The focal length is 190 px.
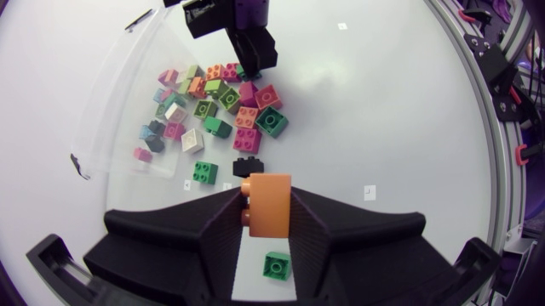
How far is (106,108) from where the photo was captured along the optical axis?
181 mm

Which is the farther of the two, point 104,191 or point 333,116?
point 104,191

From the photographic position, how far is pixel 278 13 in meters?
0.358

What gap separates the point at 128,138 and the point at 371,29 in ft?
1.419

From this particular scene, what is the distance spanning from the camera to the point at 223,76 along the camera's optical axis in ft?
1.071

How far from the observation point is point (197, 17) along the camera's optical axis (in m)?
0.177

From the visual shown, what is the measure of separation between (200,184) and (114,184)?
35.3 centimetres

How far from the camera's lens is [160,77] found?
0.267m

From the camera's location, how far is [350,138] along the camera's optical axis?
233 millimetres

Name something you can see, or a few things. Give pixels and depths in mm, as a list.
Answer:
- black brick (248, 166): 242 mm
- lone green brick (276, 265): 204 mm

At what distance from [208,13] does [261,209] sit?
0.205 m

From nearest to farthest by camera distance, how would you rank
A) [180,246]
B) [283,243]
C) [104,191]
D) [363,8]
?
[180,246] → [283,243] → [363,8] → [104,191]

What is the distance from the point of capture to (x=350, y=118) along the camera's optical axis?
0.240 m

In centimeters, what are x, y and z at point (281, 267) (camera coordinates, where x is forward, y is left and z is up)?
(19.4, -2.0, -15.5)

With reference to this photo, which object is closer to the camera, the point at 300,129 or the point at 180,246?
the point at 180,246

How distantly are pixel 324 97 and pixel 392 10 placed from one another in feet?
0.841

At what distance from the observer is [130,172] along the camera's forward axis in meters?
0.236

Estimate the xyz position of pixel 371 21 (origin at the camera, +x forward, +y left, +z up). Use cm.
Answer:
(26.7, -19.7, 21.6)
